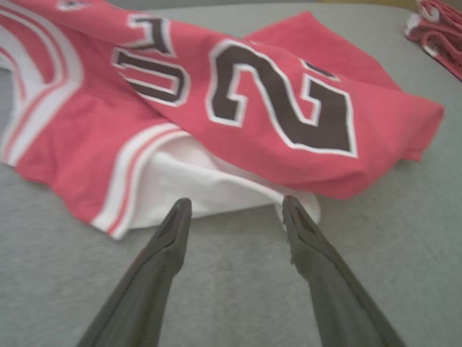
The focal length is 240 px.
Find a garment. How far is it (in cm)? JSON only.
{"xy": [134, 81], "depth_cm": 14.5}
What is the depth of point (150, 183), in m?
0.133
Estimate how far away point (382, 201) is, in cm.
18.2
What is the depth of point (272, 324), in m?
0.128
